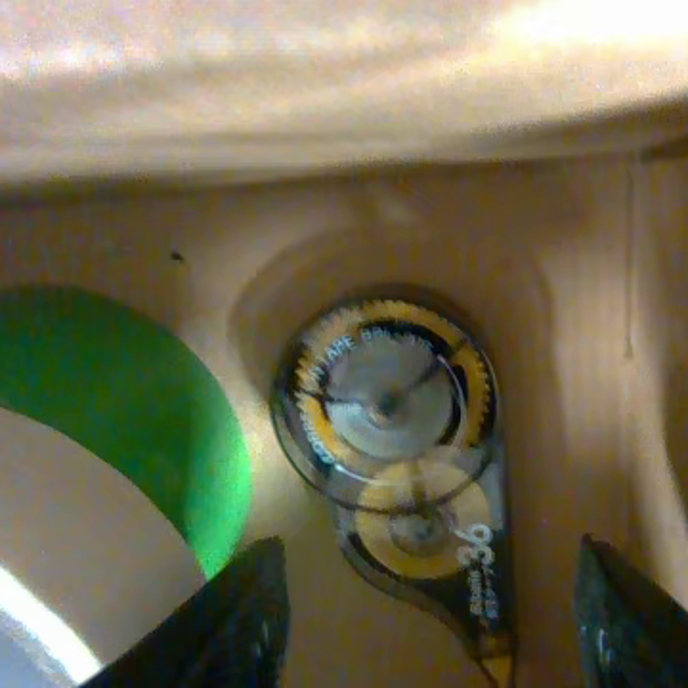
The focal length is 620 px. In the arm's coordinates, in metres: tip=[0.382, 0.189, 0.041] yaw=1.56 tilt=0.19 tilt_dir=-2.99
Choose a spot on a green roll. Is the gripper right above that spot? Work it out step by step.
Green roll: at (50, 352)
Where the gripper would land: (441, 450)
Error right in the image ~ -0.068 m
Error up in the image ~ 0.029 m
Image right, in the arm's axes = (cos(yaw), sin(yaw)) = (cos(1.56), sin(1.56)) = (0.011, 1.000)
Image up, in the arm's axes = (-sin(yaw), cos(yaw)) = (-1.000, 0.011)
Move = error right * image right + error up * image up = -0.068 * (0.011, 1.000) + 0.029 * (-1.000, 0.011) = (-0.030, -0.068) m
Goal = tip + move = (0.382, 0.189) + (-0.030, -0.068) = (0.352, 0.121) m
Length of the move = sqrt((-0.030)**2 + (-0.068)**2) = 0.074 m
Lined up (within 0.02 m)? 0.074 >= 0.02, so no
